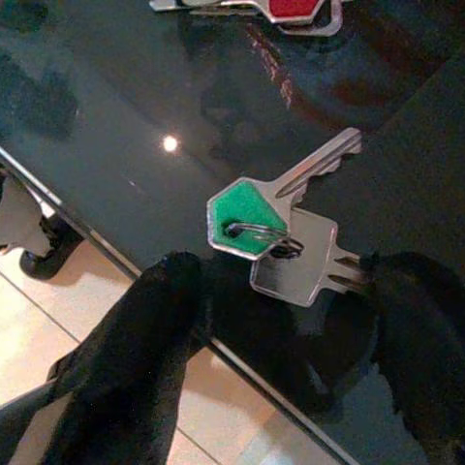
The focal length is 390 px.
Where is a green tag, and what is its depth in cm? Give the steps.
Pixel: (241, 203)
Edge pixels: (219, 197), (264, 250)
Apparent span = sqrt((264 - 219)**2 + (250 - 197)**2) = 70 px
Real span ~ 1.8 cm
Depth = focal length * real span / apparent span = 390 * 1.8 / 70 = 10.0 cm
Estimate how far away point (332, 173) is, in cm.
11.2
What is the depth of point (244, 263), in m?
0.110
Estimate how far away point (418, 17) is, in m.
0.116
